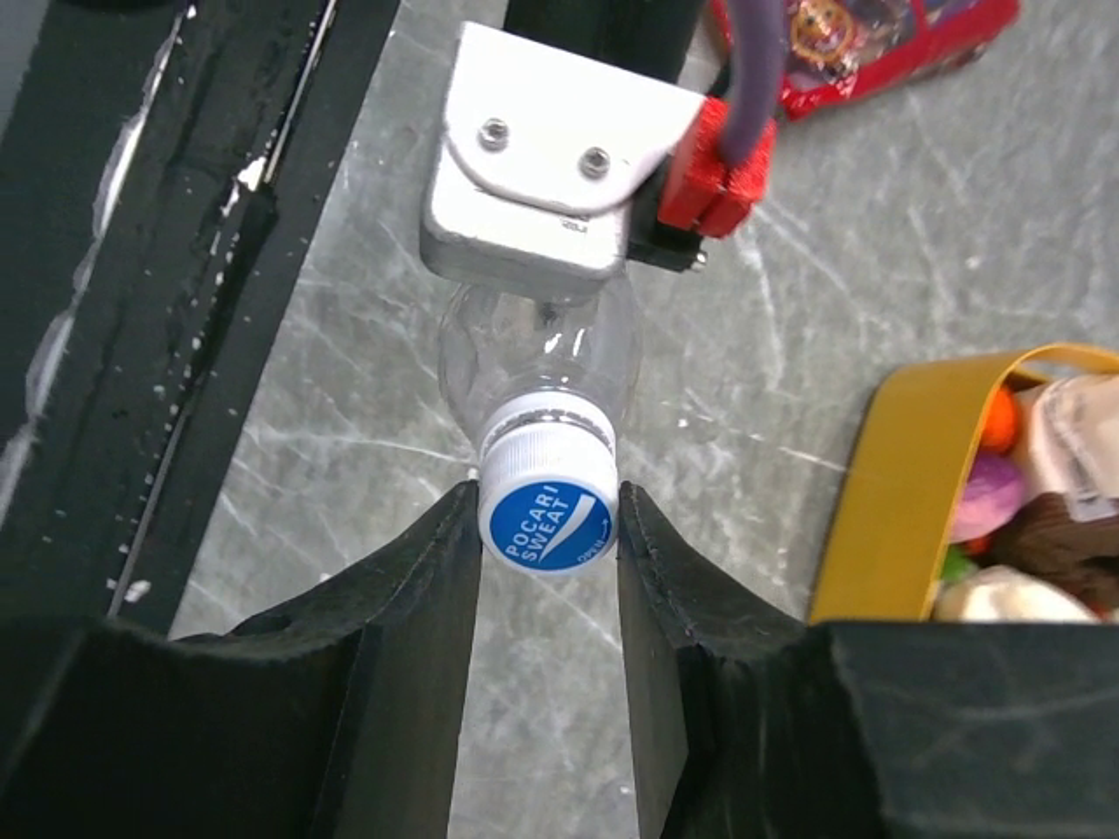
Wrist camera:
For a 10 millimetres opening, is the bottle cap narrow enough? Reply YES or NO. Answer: NO
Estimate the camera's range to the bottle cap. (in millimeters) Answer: 132
